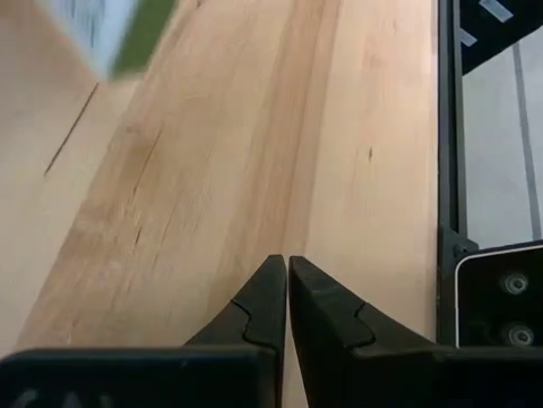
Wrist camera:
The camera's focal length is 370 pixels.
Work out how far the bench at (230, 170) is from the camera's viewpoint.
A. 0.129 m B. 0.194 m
A
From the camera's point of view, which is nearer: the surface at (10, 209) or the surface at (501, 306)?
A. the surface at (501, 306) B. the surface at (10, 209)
B
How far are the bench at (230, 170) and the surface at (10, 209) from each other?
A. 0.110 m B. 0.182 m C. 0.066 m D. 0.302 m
C
